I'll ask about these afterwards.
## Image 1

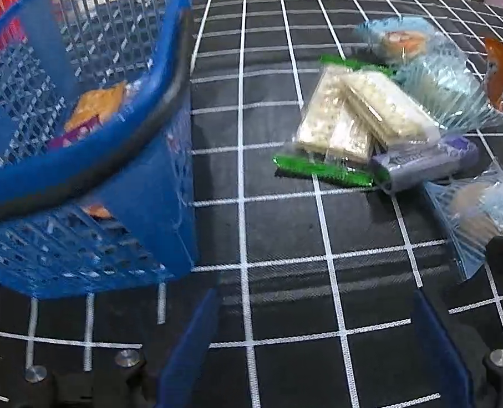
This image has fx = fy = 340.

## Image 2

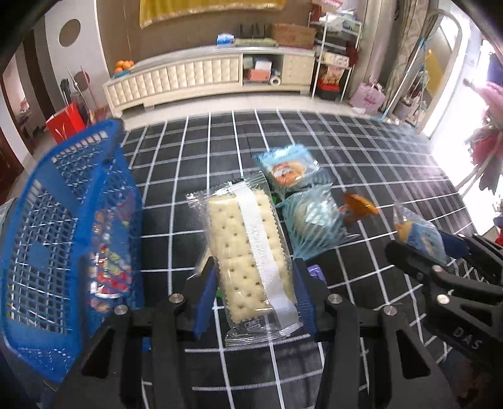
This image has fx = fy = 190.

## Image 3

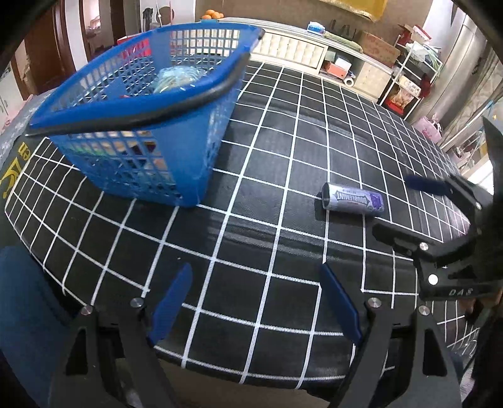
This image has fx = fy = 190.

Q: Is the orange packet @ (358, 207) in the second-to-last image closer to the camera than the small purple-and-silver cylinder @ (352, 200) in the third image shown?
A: Yep
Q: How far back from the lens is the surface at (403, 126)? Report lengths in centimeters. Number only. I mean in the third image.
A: 36
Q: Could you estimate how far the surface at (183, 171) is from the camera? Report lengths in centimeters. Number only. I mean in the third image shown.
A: 12
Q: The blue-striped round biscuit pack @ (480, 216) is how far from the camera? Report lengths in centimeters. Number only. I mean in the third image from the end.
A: 17
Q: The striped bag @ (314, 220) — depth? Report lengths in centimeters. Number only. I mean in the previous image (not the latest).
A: 20
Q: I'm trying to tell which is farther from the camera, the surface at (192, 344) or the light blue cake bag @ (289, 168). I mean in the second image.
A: light blue cake bag @ (289, 168)
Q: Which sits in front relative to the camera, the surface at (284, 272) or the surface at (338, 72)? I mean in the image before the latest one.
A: surface at (284, 272)
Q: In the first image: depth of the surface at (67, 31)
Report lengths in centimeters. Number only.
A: 27
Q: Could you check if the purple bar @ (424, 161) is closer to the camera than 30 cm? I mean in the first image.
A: Yep
